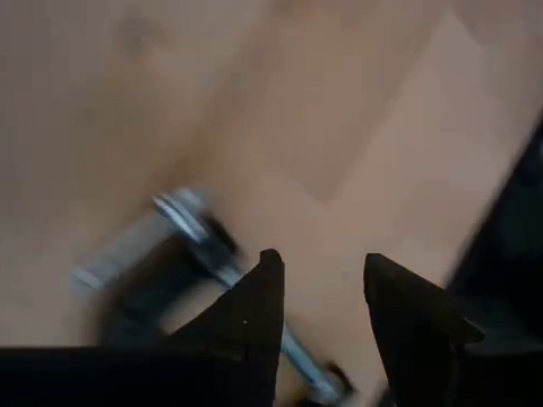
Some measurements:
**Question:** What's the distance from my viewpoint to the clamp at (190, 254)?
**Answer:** ~7.2 inches.

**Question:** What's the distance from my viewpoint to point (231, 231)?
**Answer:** ~7.5 inches.

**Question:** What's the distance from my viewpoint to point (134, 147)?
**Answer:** ~6.5 inches.

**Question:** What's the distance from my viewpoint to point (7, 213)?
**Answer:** ~6.0 inches.

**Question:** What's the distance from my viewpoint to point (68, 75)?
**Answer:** ~5.9 inches.

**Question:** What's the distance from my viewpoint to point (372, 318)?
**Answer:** ~3.8 inches.

